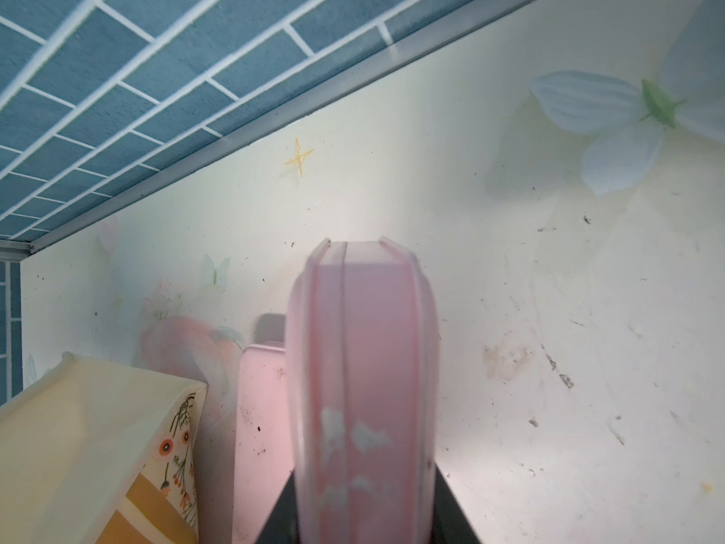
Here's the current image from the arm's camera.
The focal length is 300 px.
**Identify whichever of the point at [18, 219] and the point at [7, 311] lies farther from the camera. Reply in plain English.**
The point at [7, 311] is further away.

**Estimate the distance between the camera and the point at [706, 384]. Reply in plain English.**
The depth is 0.163 m.

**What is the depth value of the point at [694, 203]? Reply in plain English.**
About 0.172 m.

